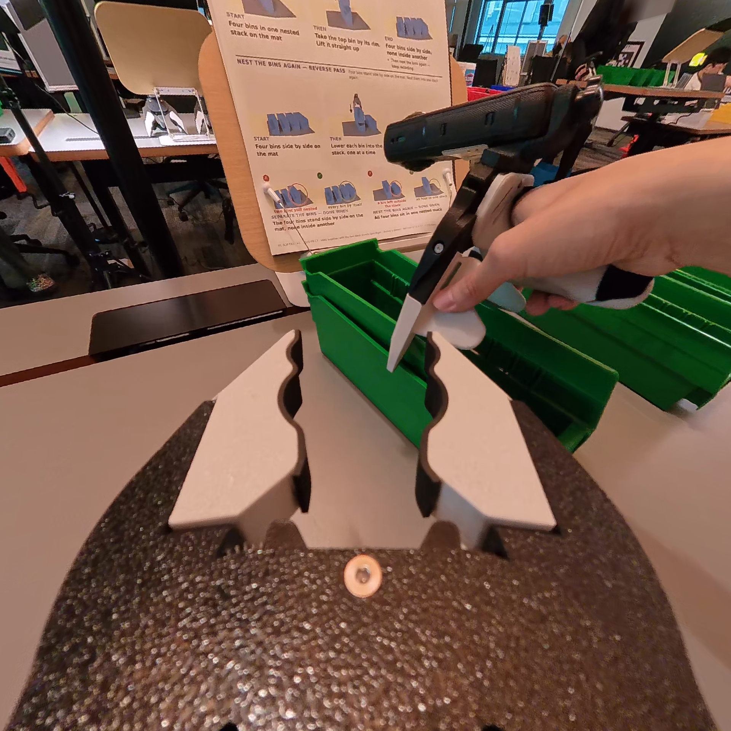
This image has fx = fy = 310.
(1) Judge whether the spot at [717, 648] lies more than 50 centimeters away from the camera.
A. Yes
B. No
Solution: B. No
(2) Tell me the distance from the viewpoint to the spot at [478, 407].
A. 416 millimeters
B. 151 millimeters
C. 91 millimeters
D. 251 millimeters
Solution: C. 91 millimeters
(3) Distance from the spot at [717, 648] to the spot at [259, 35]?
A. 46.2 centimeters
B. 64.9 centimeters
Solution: B. 64.9 centimeters
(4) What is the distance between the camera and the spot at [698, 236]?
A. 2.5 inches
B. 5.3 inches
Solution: B. 5.3 inches
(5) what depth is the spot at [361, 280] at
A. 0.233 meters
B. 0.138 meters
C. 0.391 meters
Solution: C. 0.391 meters
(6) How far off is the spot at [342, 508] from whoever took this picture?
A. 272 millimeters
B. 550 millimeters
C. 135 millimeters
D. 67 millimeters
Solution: A. 272 millimeters
